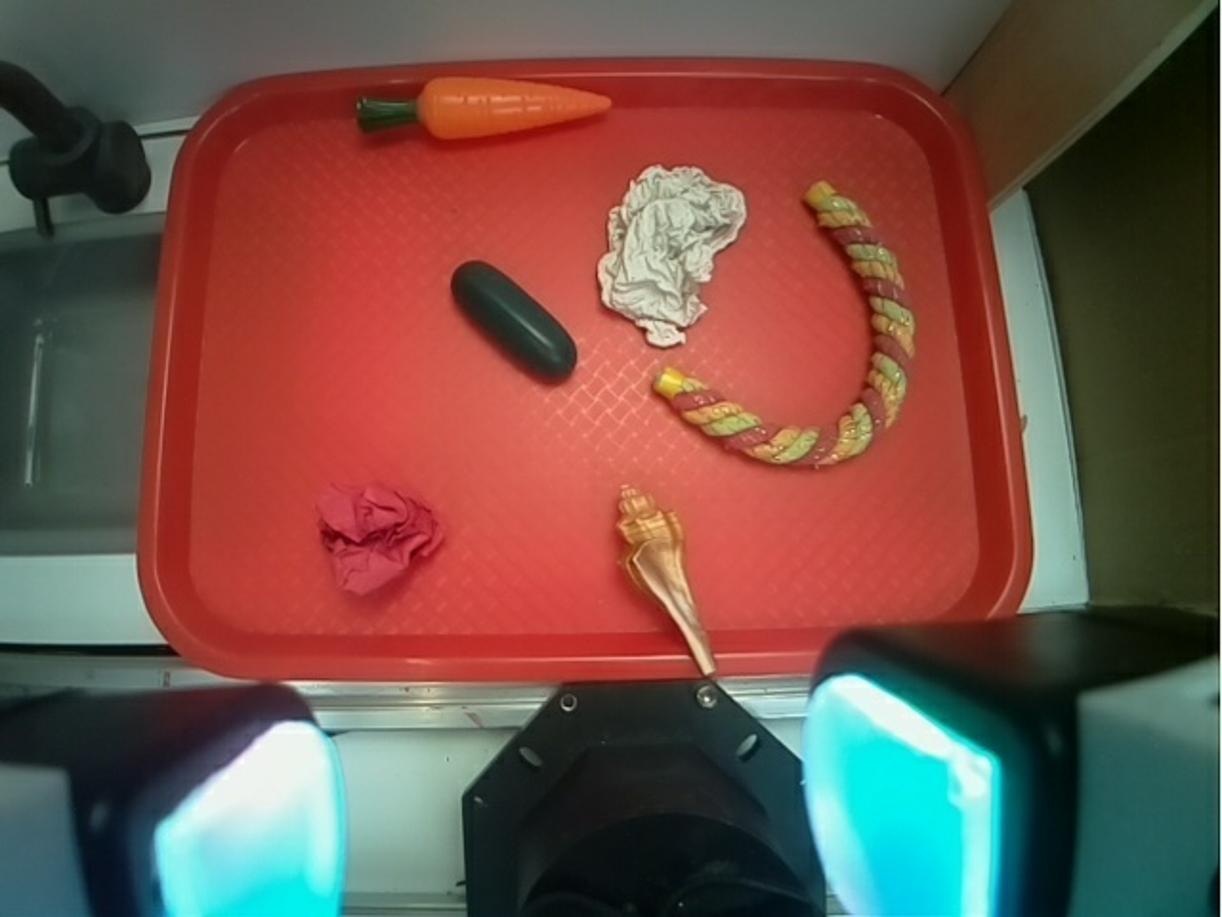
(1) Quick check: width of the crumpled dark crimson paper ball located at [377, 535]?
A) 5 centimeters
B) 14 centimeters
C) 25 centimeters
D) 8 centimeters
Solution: A
